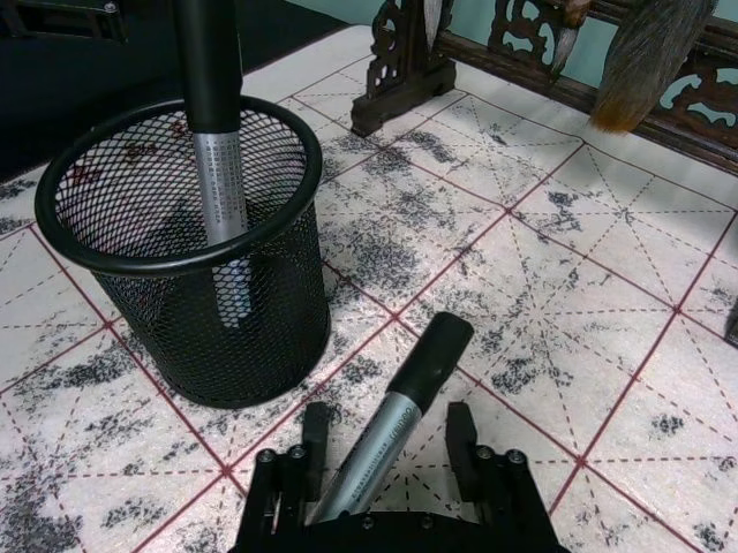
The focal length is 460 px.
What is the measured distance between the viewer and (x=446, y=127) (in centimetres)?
32.9

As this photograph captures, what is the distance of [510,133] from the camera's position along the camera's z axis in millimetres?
326

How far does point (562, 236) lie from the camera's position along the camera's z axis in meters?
0.259

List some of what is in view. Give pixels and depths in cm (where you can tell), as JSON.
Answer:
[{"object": "marker", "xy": [404, 398], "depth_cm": 18.3}, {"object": "mesh pen holder", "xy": [195, 288]}]

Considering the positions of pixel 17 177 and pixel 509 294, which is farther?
pixel 17 177

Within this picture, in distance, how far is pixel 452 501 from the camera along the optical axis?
0.566 feet

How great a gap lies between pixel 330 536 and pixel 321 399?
0.098m

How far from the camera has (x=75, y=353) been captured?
0.680ft

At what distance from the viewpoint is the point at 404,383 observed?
0.186 metres

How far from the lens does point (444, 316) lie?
20.5cm

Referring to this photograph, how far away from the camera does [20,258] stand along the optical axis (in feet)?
0.796

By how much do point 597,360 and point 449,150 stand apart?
16.9 cm

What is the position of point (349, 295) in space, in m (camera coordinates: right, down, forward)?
(-0.010, 0.009, 0.233)

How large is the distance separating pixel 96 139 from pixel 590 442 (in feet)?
0.738

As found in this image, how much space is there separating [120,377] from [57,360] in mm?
33

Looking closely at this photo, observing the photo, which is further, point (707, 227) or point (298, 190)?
point (707, 227)

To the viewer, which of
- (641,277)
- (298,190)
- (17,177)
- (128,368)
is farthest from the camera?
(17,177)

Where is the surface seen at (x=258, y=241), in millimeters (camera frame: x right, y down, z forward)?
(-31, -10, 126)
